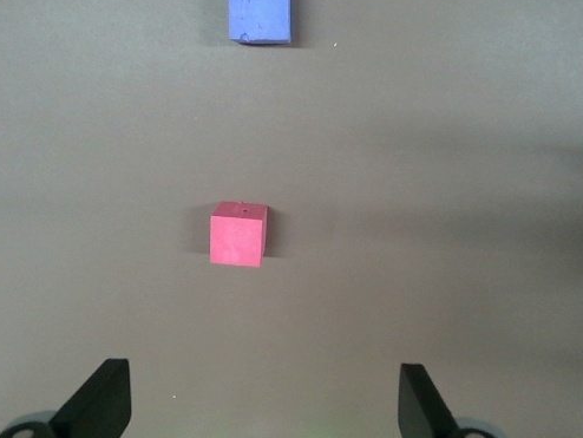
farther target (the purple-blue cube at (260, 10), the pinkish-red cube at (238, 236)):
the pinkish-red cube
the spot at pixel (563, 299) range from camera:
60.0 cm
estimated depth of the spot at pixel (565, 430):
66.1 cm
camera-to-spot at pixel (189, 104) distance:
54.4 cm
depth reading for the spot at pixel (174, 135):
55.5 cm
